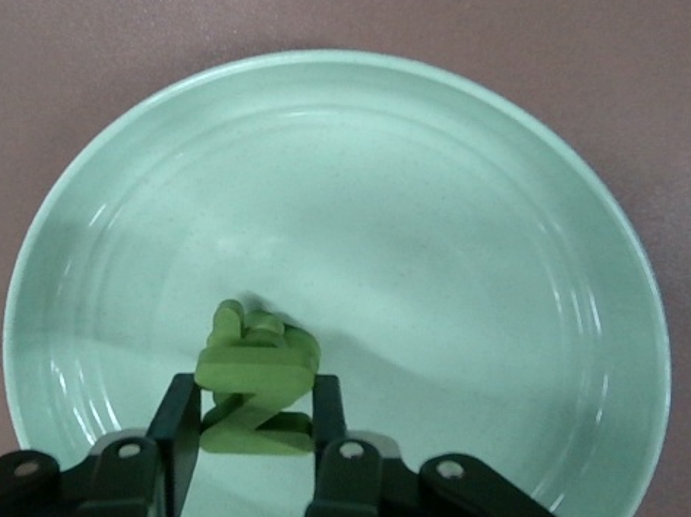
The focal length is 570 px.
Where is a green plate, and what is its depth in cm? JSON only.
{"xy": [364, 196], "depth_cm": 18.1}
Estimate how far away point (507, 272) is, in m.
0.180
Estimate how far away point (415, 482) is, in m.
0.113
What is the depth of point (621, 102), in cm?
17.2
